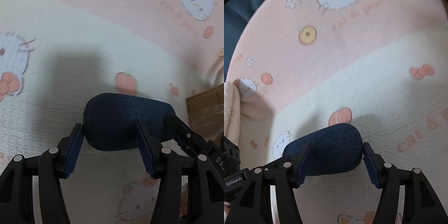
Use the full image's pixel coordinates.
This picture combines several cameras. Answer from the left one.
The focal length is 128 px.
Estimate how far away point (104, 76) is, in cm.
21.7
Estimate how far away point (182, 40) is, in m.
0.306
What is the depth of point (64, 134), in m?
0.154
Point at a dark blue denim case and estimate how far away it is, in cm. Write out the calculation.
Location: (124, 121)
Opposite edges: (126, 149), (130, 95)
Size in the image = sqrt((130 - 126)^2 + (149 - 95)^2) = 54 px
Real size ≈ 6.1 cm
Depth = focal length * real size / size in the image = 128 * 6.1 / 54 = 14.5 cm
